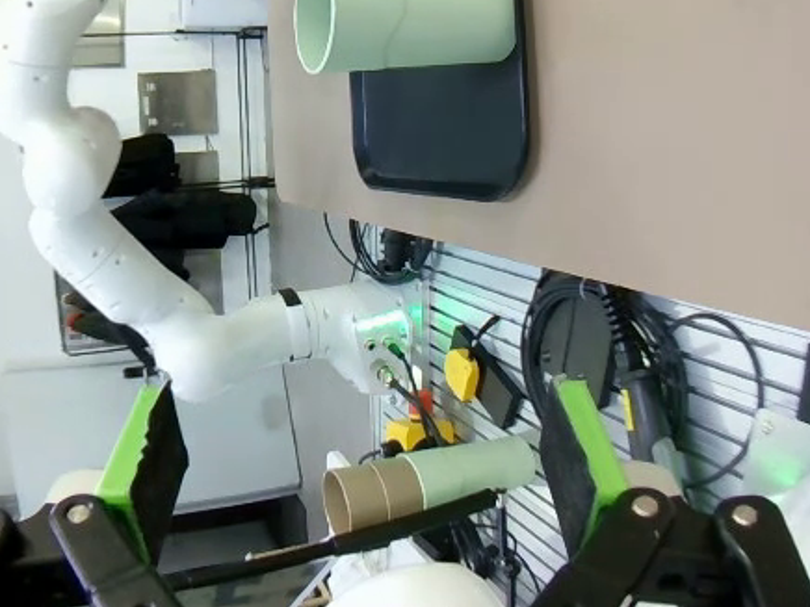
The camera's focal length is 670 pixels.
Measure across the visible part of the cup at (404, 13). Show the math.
Physical span ≈ 17.1 cm
Edge pixels: (294, 13), (515, 13)
Span in pixels = 515 - 294 = 221 px
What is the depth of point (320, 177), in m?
0.97
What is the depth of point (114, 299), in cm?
88.5
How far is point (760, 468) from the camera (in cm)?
44.0
